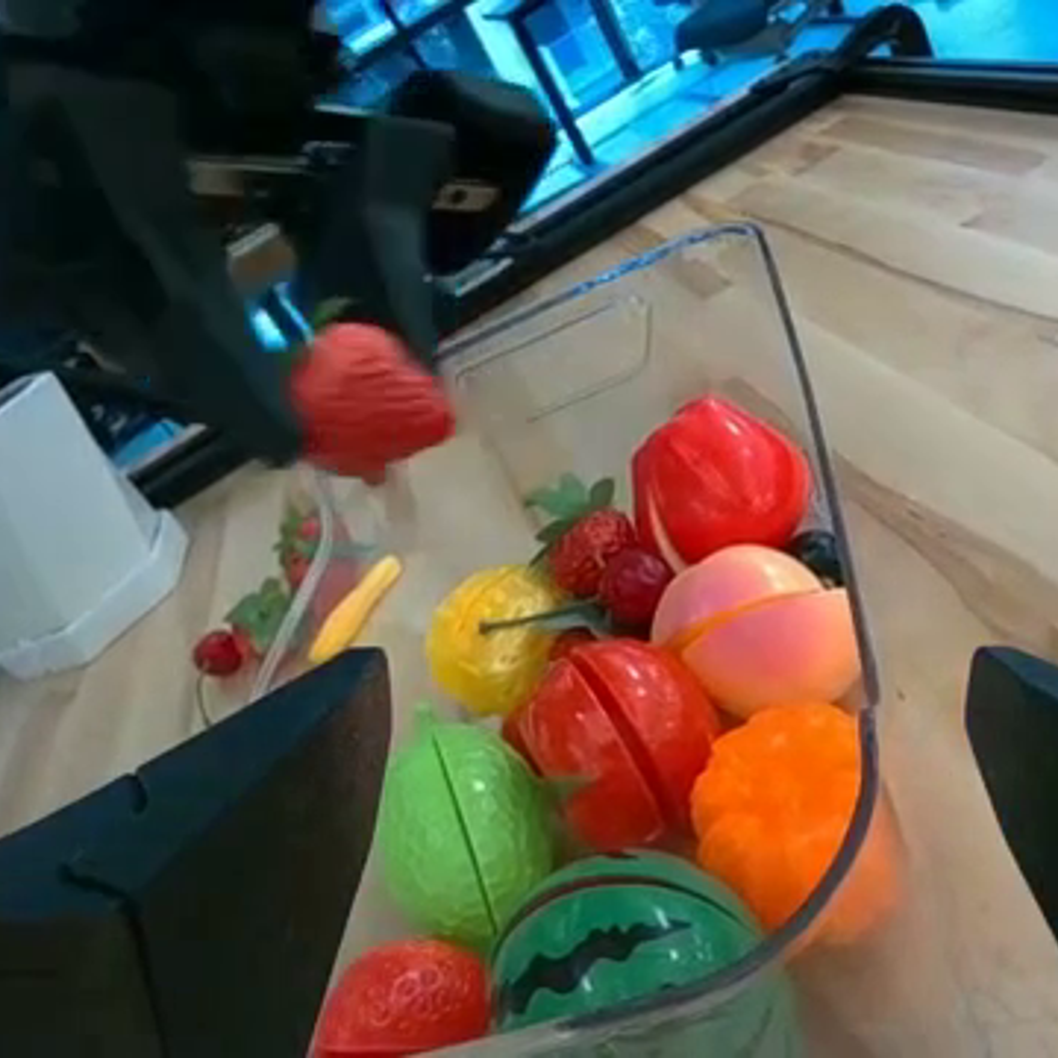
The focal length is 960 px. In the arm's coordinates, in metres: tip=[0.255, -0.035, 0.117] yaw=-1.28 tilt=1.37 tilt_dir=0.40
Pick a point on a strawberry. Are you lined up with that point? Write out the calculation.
Strawberry: at (636, 574)
Spot straight below the gripper: below the image
Offset right in the image ≈ -0.049 m
Offset up in the image ≈ 0.154 m
Image right, in the arm's axes = (cos(yaw), sin(yaw)) = (cos(-1.28), sin(-1.28)) = (0.287, -0.958)
Image up, in the arm's axes = (-sin(yaw), cos(yaw)) = (0.958, 0.287)
Move = offset right × image right + offset up × image up = -0.049 × (0.287, -0.958) + 0.154 × (0.958, 0.287) = (0.133, 0.091) m
New position = tip + move = (0.255, -0.035) + (0.133, 0.091) = (0.388, 0.056) m
Length of the move = √(0.133² + 0.091²) = 0.161 m
Lined up (within 0.02 m)? 0.161 ≥ 0.02, so no
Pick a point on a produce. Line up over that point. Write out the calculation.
Produce: at (721, 471)
Spot straight below the gripper: below the image
Offset right in the image ≈ -0.014 m
Offset up in the image ≈ 0.179 m
Image right, in the arm's axes = (cos(yaw), sin(yaw)) = (cos(-1.28), sin(-1.28)) = (0.287, -0.958)
Image up, in the arm's axes = (-sin(yaw), cos(yaw)) = (0.958, 0.287)
Move = offset right × image right + offset up × image up = -0.014 × (0.287, -0.958) + 0.179 × (0.958, 0.287) = (0.167, 0.065) m
New position = tip + move = (0.255, -0.035) + (0.167, 0.065) = (0.422, 0.030) m
Length of the move = √(0.167² + 0.065²) = 0.179 m
Lined up before the move (within 0.02 m)? 0.179 ≥ 0.02, so no
